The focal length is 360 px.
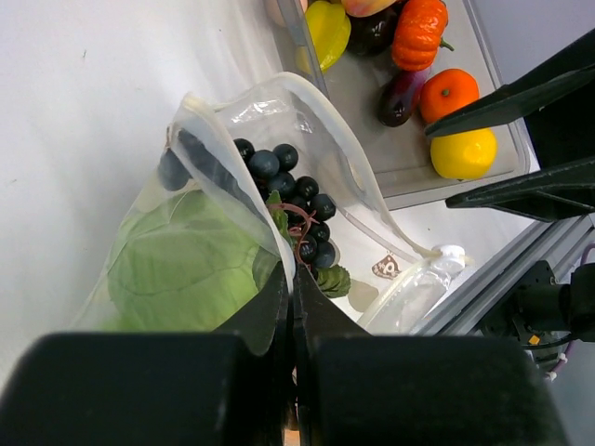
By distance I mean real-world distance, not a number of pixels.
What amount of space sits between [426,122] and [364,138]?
0.366ft

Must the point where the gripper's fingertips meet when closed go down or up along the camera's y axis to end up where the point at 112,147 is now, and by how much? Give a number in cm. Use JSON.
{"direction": "up", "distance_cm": 8.9}

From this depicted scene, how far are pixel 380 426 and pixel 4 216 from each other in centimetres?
33.2

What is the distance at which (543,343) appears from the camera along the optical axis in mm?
514

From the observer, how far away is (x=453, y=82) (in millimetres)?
465

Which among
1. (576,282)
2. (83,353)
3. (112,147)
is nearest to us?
(83,353)

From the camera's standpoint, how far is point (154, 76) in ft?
1.148

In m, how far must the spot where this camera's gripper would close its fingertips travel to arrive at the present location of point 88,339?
0.117

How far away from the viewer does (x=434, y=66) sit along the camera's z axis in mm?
504

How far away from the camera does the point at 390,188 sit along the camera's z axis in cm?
46.1

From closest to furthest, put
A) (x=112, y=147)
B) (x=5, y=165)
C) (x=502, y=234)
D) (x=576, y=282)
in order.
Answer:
(x=5, y=165) < (x=112, y=147) < (x=576, y=282) < (x=502, y=234)

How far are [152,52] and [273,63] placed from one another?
13.4 centimetres

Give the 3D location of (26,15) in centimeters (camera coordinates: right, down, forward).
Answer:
(-23.4, -18.2, 30.9)

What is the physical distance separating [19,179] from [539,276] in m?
0.661

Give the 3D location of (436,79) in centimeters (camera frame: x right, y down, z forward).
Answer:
(18.2, -19.4, 47.5)

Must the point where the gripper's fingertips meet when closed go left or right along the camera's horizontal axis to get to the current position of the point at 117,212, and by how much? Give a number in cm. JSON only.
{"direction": "left", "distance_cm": 15.2}

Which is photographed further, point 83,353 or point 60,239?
point 60,239

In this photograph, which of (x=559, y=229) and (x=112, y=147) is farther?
(x=559, y=229)

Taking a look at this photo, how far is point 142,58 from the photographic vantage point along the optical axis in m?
0.348

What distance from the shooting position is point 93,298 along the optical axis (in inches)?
11.02

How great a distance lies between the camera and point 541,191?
0.177 m

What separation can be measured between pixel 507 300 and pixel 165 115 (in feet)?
1.627

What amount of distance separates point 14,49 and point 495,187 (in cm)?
37.6

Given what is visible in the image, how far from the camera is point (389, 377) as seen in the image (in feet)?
0.102

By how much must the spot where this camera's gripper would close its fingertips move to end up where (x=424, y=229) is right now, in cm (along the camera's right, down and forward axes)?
(16.5, -1.5, 32.2)

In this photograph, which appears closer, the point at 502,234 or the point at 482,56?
the point at 482,56

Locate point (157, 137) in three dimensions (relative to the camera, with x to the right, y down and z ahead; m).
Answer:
(-0.132, -0.083, 0.337)
